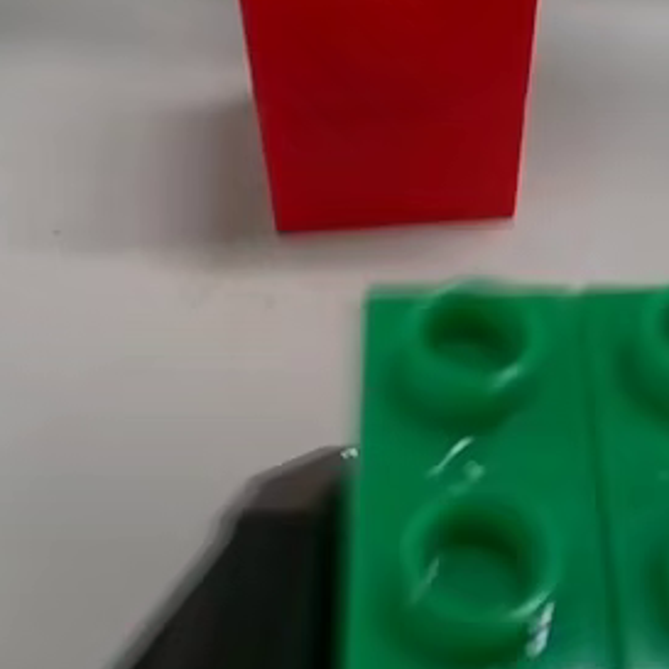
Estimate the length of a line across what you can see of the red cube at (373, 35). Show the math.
Physical span ~ 3.0 cm
Opposite edges: (246, 35), (532, 35)
Span in pixels = 532 - 246 = 286 px
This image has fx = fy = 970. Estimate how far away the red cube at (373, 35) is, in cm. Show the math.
Distance = focal length * physical span / span in pixels = 970 * 3.0 / 286 = 10.2 cm
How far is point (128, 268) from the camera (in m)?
0.12
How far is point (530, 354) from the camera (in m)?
0.07
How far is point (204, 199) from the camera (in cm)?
12.6
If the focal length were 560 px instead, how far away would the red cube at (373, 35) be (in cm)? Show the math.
Distance = focal length * physical span / span in pixels = 560 * 3.0 / 286 = 5.9 cm
